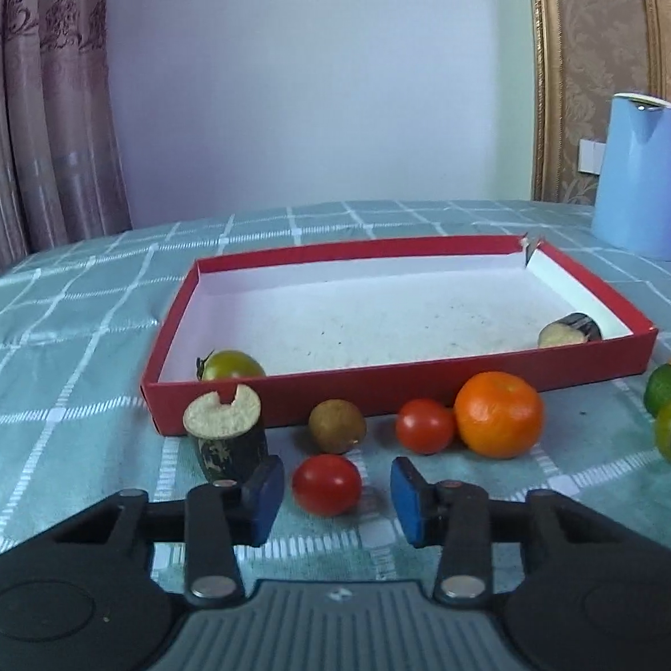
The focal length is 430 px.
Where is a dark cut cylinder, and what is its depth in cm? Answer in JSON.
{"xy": [229, 434], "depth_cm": 16.8}
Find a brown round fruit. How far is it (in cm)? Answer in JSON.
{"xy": [337, 424], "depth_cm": 19.1}
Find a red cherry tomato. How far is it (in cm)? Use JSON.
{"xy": [327, 485], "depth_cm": 16.0}
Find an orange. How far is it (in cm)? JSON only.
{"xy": [498, 410], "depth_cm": 17.9}
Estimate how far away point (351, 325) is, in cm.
30.1
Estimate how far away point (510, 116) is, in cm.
94.6
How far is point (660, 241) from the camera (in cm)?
45.2
